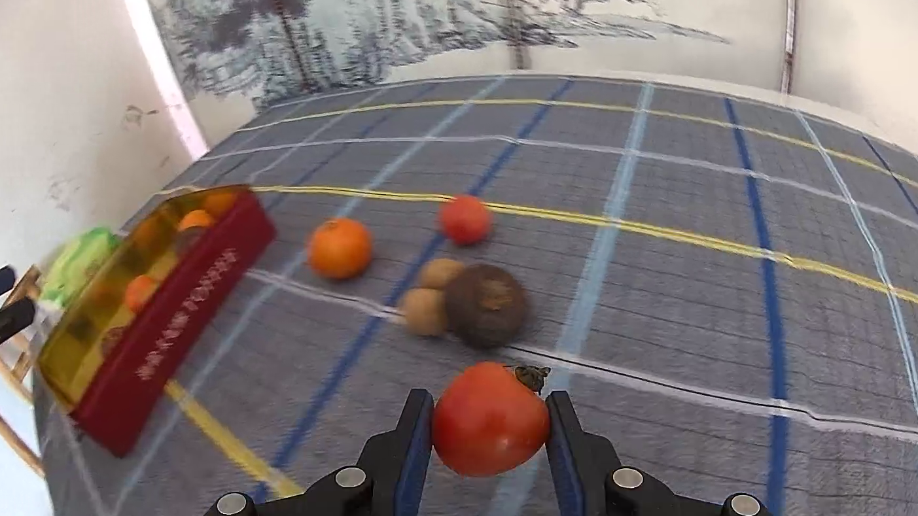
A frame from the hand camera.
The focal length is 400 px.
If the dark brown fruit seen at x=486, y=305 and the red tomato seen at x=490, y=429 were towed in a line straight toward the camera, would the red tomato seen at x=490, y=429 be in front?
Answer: yes
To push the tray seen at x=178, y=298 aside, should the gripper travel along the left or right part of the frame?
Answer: left
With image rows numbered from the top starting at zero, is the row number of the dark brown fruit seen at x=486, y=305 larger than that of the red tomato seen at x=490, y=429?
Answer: no
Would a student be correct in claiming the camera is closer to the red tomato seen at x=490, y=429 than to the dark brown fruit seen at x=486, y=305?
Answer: yes
